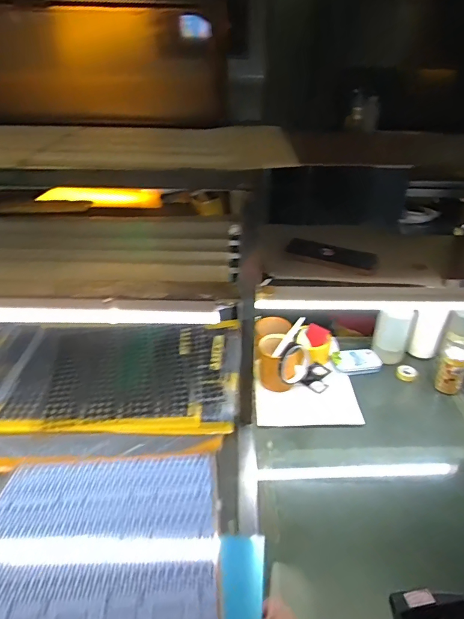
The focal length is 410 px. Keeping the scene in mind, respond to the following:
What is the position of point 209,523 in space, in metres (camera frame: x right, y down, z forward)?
(-0.033, 0.312, 0.605)

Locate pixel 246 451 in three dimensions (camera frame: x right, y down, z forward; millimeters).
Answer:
(29, 270, 786)

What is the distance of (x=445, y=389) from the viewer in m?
0.93

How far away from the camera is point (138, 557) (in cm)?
79.1

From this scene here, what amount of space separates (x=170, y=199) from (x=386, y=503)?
1.87 metres

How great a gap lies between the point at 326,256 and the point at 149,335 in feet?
1.84

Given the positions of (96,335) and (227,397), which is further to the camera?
(96,335)

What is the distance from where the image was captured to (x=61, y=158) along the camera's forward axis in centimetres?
59.2

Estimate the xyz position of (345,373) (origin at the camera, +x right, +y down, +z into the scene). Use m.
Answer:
(0.277, 0.155, 0.988)

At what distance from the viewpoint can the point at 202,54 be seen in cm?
197.7

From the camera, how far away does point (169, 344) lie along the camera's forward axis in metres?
1.08

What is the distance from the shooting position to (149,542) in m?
0.81

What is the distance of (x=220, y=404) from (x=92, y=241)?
1.442 ft

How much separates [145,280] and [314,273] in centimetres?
30.4

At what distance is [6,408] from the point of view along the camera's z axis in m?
0.88

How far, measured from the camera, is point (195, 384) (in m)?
0.94

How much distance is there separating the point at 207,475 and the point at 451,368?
0.59m

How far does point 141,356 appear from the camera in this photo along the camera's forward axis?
3.417 feet

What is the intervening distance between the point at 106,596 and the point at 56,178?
0.55 metres

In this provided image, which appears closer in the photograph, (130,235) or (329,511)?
(329,511)

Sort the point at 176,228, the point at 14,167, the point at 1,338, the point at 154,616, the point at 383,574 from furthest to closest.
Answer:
the point at 1,338
the point at 176,228
the point at 383,574
the point at 14,167
the point at 154,616

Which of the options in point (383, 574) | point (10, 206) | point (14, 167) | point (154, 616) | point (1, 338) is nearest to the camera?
point (154, 616)
